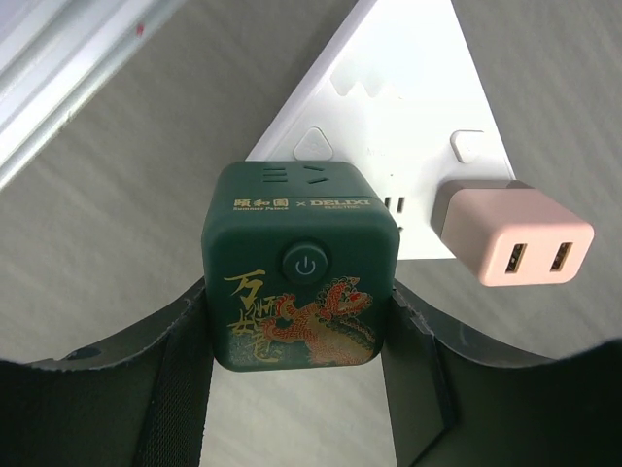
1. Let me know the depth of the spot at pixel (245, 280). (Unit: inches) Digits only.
4.2
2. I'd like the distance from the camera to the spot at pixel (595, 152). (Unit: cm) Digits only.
22.6
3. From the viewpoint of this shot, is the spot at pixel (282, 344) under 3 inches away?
No
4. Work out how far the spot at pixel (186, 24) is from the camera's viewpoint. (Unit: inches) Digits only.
6.9
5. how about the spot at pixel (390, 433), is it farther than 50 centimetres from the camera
No
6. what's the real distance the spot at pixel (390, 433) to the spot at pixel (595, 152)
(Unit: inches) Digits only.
8.4
